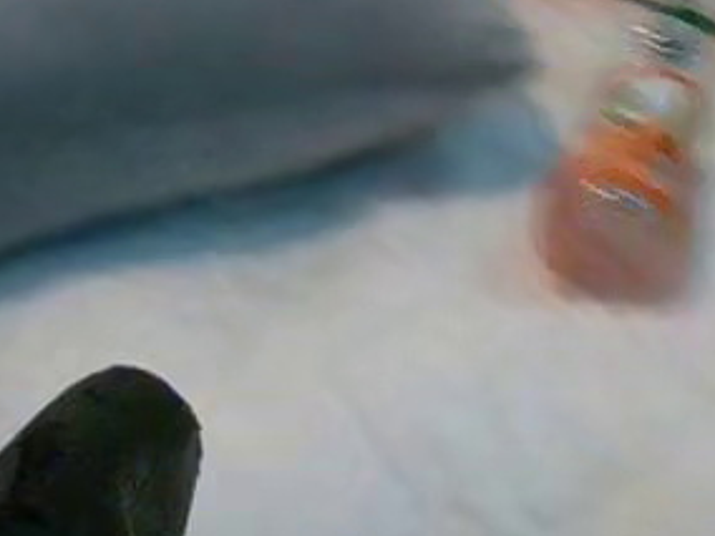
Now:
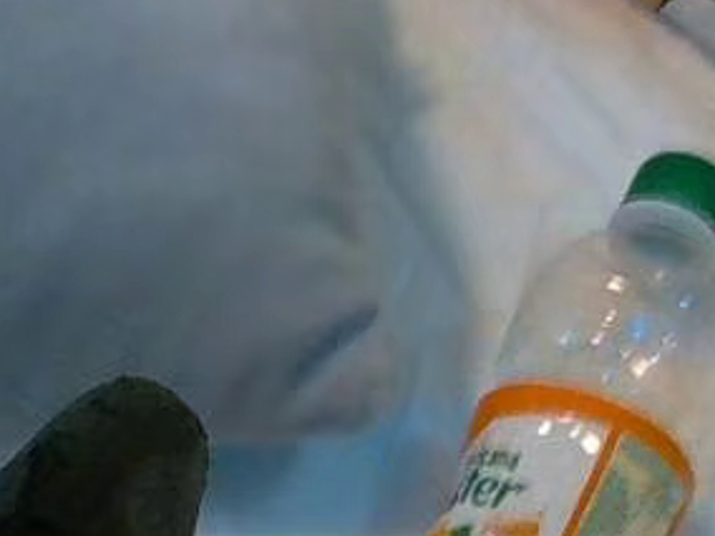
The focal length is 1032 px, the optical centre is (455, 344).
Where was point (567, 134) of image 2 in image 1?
[583, 45]
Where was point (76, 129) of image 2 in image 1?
out of view
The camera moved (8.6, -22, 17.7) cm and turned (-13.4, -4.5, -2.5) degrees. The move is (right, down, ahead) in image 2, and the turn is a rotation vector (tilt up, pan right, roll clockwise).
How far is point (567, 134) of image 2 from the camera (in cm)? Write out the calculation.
In image 1: (583, 45)
Lens distortion: small
Corrected for the turn = (583, 45) rotated by (13.4, 4.5, 2.5) degrees = (705, -239)
Disparity in y = -239 - 134 = -373 px
Pixels from centre = -239 - 344 = -583 px
Depth = (focal length * move down - pixels from centre * move ahead) / disparity = (1032 * (-22) - (-583) * 17.7) / (-373) = (-22704 - (-10319.1)) / (-373) = -12384.9 / (-373) = 33.2 cm
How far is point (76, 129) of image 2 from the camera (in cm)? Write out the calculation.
In image 1: out of view, so can't triangulate
Depth by eye: about 19.1 cm
